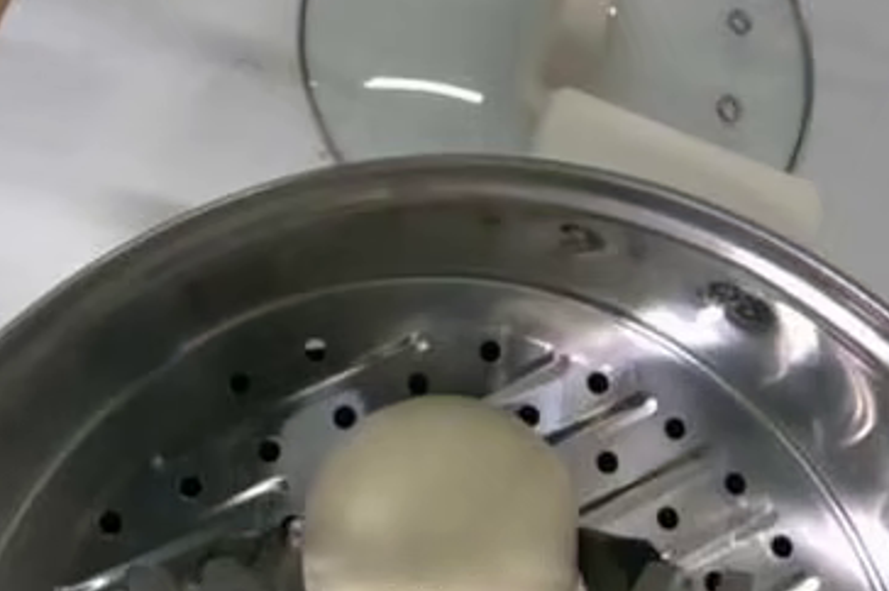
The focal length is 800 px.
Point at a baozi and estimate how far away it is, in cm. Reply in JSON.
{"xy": [438, 496], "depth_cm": 19.9}
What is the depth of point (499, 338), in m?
0.25
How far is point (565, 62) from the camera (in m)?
0.39
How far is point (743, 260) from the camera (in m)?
0.20
